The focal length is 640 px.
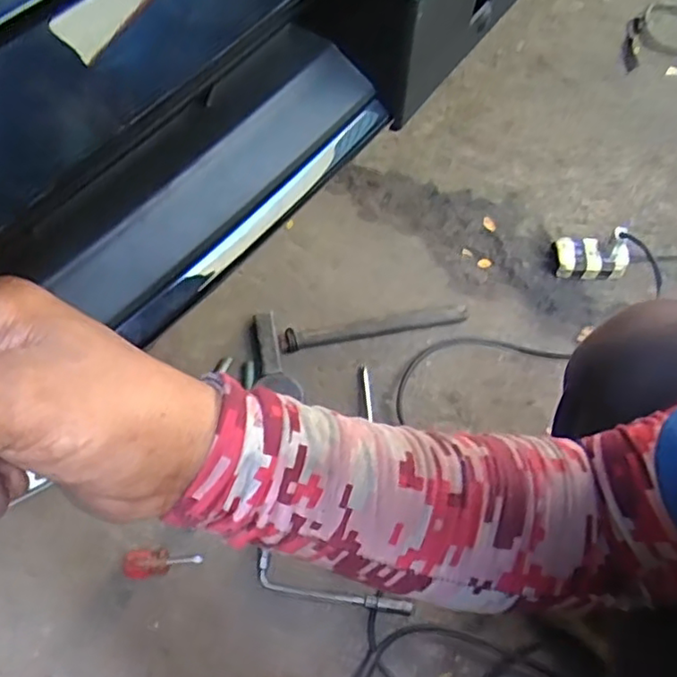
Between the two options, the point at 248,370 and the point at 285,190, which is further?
the point at 248,370

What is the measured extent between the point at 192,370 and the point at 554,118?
2.075 ft

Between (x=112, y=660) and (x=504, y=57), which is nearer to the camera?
(x=112, y=660)

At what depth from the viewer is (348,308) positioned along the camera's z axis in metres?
0.804

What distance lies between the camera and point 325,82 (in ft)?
1.160

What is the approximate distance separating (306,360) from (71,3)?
1.838 ft

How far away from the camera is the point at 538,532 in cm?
28.7

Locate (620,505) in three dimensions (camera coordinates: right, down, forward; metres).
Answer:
(0.129, 0.077, 0.290)

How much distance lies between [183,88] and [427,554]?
21.1 cm

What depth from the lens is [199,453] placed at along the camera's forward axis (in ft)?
0.709

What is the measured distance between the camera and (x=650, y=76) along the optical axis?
96.0cm

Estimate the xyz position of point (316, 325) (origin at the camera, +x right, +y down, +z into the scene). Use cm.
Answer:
(-2.8, -1.5, 79.2)

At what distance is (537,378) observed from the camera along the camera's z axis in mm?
758

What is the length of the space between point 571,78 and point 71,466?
988 millimetres

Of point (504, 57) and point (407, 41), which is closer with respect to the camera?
point (407, 41)

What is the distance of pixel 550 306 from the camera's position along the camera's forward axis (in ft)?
2.671

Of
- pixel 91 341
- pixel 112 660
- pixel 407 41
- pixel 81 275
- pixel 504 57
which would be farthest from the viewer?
pixel 504 57

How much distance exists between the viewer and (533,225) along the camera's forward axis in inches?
33.21

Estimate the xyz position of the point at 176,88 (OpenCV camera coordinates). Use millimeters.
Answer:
(-57, -87, 229)

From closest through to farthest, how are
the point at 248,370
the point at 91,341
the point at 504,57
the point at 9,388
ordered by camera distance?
1. the point at 9,388
2. the point at 91,341
3. the point at 248,370
4. the point at 504,57

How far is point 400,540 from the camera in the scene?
0.267m

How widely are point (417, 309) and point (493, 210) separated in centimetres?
18.3

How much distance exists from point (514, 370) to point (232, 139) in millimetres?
537
